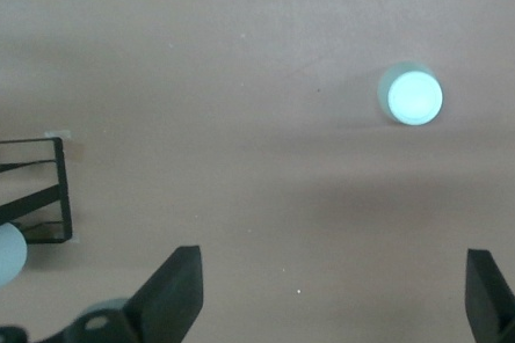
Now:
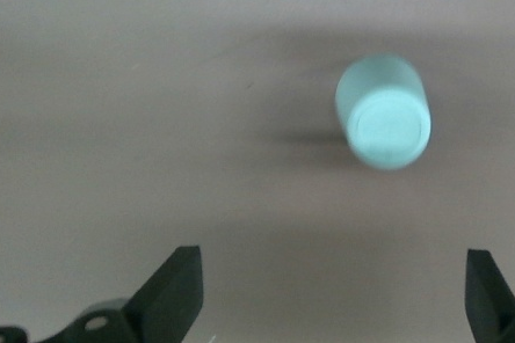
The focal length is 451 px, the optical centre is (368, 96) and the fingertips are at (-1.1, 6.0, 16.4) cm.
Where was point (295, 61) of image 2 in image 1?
[348, 71]
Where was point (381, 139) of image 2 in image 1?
[407, 104]
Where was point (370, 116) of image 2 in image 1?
[399, 90]
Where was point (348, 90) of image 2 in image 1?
[385, 82]
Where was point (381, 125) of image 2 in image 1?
[407, 95]
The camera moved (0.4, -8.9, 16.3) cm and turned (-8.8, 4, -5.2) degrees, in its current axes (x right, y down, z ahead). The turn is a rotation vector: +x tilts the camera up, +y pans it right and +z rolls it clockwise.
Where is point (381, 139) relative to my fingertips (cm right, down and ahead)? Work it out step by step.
In image 1: (407, 104)
Lens distortion: small
With the camera's turn undone = (407, 104) rotated by (8.8, -4, 5.2) degrees = (378, 37)
Parallax in y = 37 - 139 = -102 px
Pixels from centre = 37 - 96 = -59 px
Depth = (focal length * move down - pixels from centre * move ahead) / parallax = (451 * (-8.9) - (-59) * 16.3) / (-102) = (-4013.9 - (-961.7)) / (-102) = -3052.2 / (-102) = 29.9 cm
Right of the camera = (x - centre x) * depth / focal length = (381 - 368) * 29.9 / 451 = 0.9 cm
Down from the camera = (y - centre y) * depth / focal length = (139 - 96) * 29.9 / 451 = 2.9 cm
Offset = (right, down, depth) - fingertips = (0.9, 2.9, 29.9) - (-1.1, 6.0, 16.4) = (2.0, -3.1, 13.5) cm
Between the fingers? no
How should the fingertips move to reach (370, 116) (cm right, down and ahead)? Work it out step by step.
In image 1: (399, 90)
Lens distortion: small
With the camera's turn undone = (399, 90) rotated by (8.8, -4, 5.2) degrees = (371, 22)
Parallax in y = 22 - 116 = -94 px
Pixels from centre = 22 - 96 = -74 px
Depth = (focal length * move down - pixels from centre * move ahead) / parallax = (451 * (-8.9) - (-74) * 16.3) / (-94) = (-4013.9 - (-1206.2)) / (-94) = -2807.7 / (-94) = 29.9 cm
Right of the camera = (x - centre x) * depth / focal length = (370 - 368) * 29.9 / 451 = 0.1 cm
Down from the camera = (y - centre y) * depth / focal length = (116 - 96) * 29.9 / 451 = 1.3 cm
Offset = (right, down, depth) - fingertips = (0.1, 1.3, 29.9) - (-1.1, 6.0, 16.4) = (1.2, -4.7, 13.5) cm
Between the fingers? no
